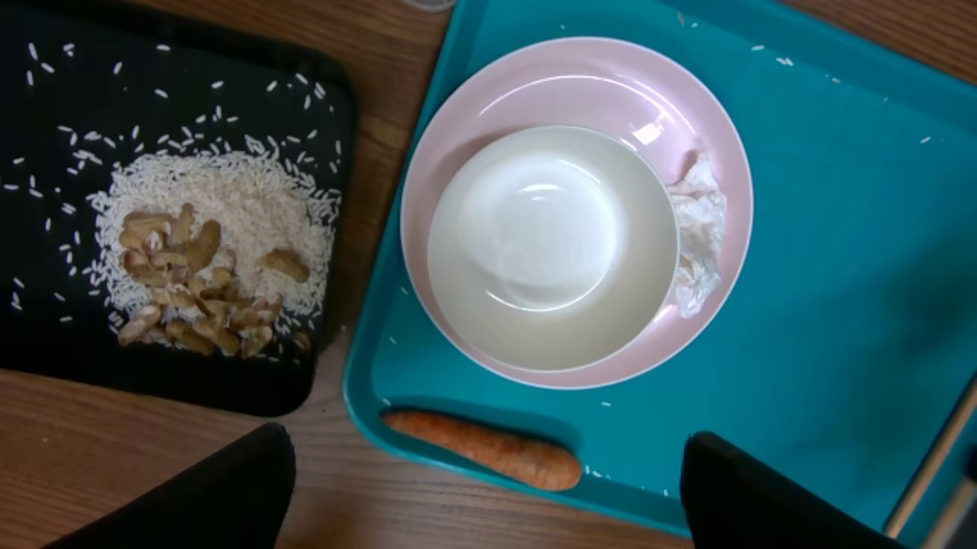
**Question:** Poking the black tray @ (83, 98) so it moves away from the image's vertical centre line: left or right side?
**Answer:** right

**Question:** Assuming x increases rightward, does the black tray @ (83, 98) have a larger x-coordinate than the image's centre pixel?
**Answer:** no

